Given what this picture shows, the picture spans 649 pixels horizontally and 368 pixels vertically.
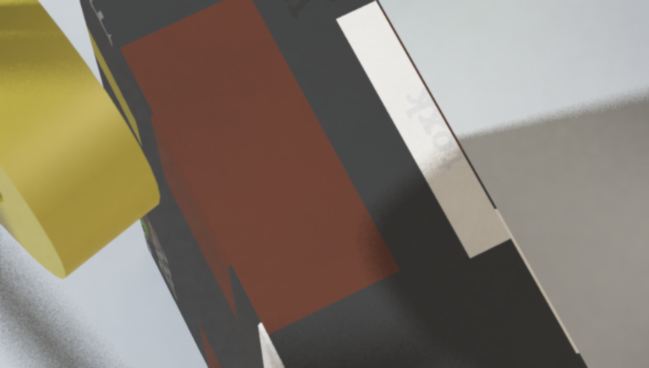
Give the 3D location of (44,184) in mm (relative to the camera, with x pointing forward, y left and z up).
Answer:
(311, 41, 0)

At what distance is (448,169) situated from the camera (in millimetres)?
471

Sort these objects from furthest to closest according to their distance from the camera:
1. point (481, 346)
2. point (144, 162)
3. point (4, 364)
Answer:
1. point (4, 364)
2. point (481, 346)
3. point (144, 162)

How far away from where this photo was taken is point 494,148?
0.700 metres

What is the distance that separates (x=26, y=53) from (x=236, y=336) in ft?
0.747

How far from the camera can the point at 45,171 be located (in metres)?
0.310

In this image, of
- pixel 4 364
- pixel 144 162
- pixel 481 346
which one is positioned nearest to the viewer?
pixel 144 162

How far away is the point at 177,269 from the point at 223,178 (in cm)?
14.0

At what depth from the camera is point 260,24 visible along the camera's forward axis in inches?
19.08

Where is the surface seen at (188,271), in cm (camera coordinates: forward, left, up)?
(57.3, 3.7, -2.4)

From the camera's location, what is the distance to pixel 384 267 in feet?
1.520

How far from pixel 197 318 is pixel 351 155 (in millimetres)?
163

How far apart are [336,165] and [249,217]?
0.023 metres

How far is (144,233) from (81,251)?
348 millimetres

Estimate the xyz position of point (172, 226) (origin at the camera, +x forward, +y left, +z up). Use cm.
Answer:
(55.7, 4.0, -1.1)

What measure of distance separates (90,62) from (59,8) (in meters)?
0.023

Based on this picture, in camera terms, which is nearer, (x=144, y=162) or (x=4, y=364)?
(x=144, y=162)

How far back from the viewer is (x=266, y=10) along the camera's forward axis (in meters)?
0.486

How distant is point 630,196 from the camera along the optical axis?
2.276ft

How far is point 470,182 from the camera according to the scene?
0.470 meters

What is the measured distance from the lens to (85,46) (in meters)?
0.716

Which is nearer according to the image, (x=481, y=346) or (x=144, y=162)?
(x=144, y=162)
